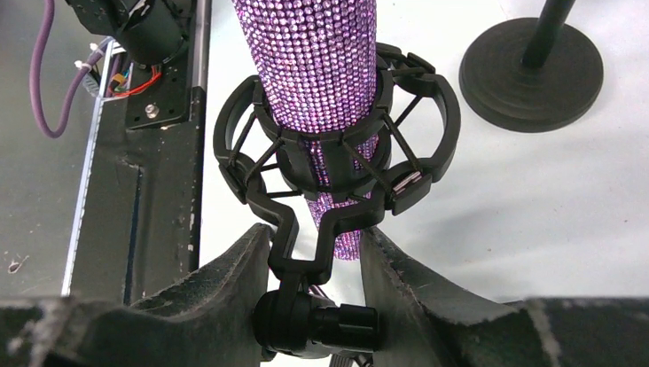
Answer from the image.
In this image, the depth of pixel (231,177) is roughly 15 cm.
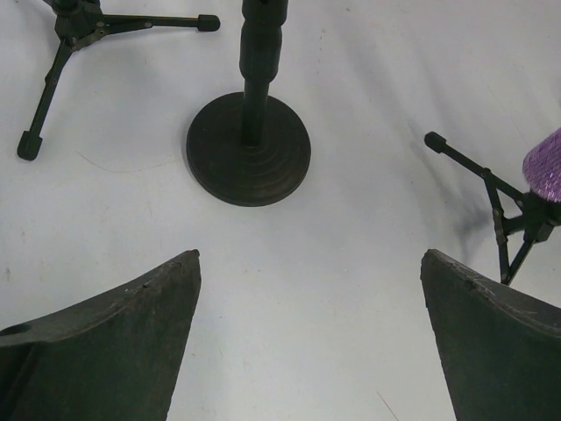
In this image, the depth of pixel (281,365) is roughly 29 cm.
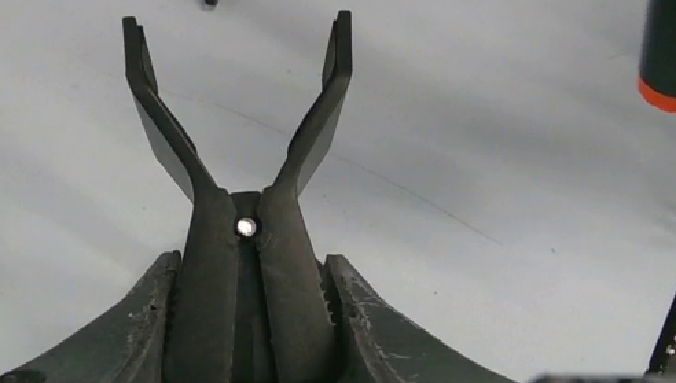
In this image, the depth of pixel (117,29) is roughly 37 cm.
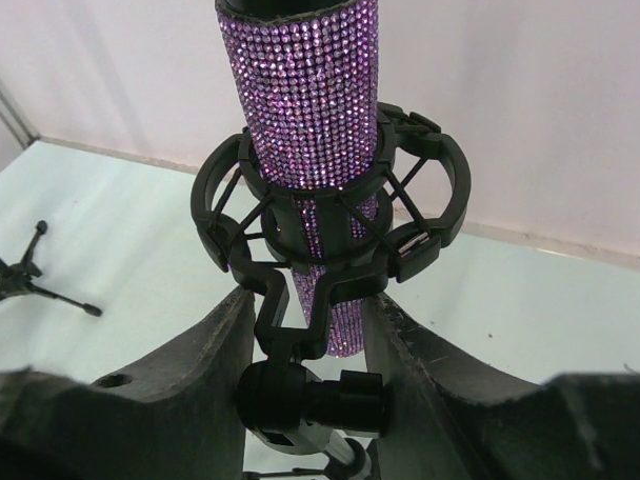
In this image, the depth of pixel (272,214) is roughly 16 cm.
